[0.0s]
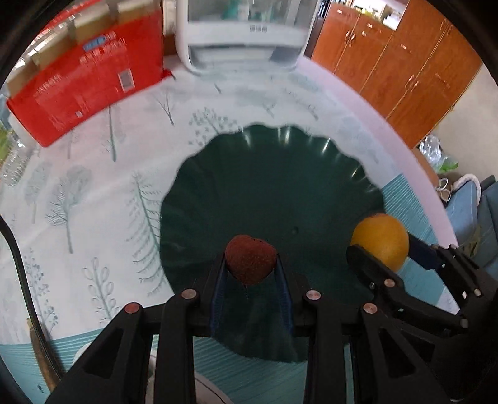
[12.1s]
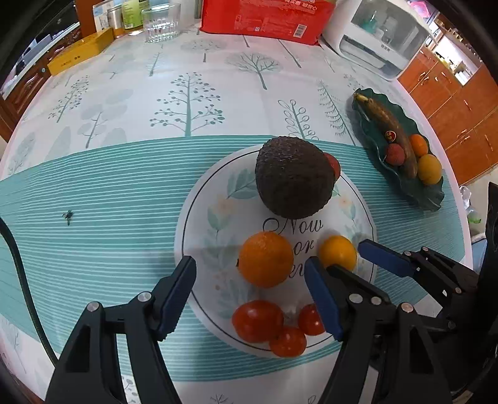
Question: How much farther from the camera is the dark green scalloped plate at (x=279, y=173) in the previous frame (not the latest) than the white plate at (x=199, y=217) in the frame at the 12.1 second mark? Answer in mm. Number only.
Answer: 46

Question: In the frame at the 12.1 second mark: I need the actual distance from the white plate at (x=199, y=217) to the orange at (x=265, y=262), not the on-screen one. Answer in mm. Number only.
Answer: 68

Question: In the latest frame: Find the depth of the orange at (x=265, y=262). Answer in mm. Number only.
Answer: 119

